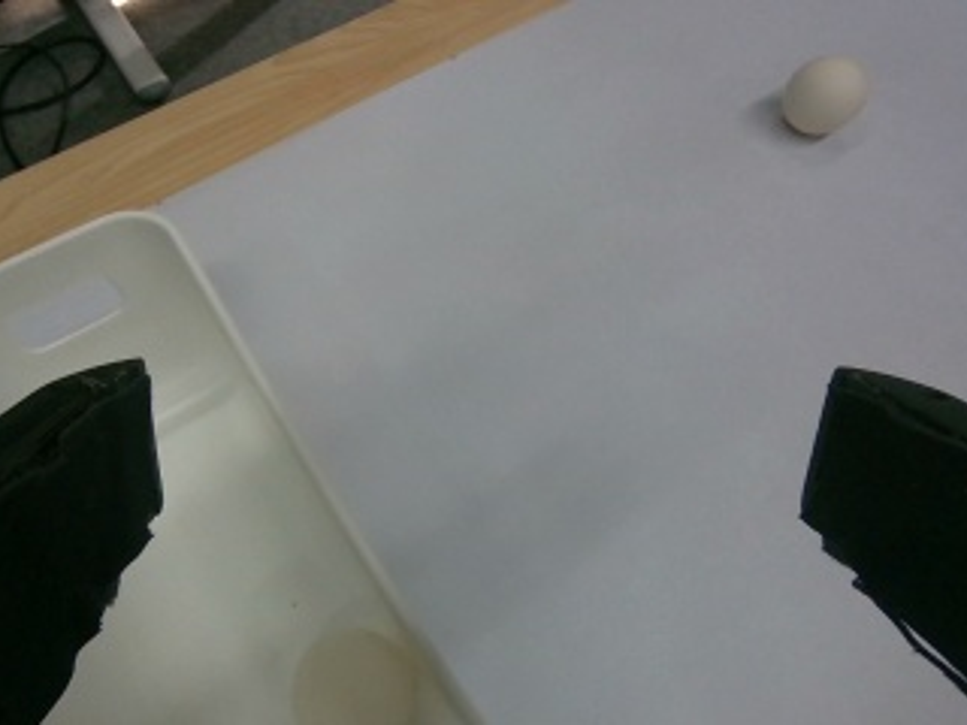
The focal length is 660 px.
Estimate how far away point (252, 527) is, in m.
0.269
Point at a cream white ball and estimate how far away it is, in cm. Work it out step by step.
Position in the image: (826, 89)
Edge pixels: (824, 58), (824, 134)
Size in the image = 134 - 58 = 76 px
Actual size ≈ 3.8 cm
Distance from the camera = focal length · actual size / size in the image = 660 · 3.8 / 76 = 33.0 cm
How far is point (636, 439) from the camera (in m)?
0.285
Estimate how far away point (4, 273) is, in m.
0.221
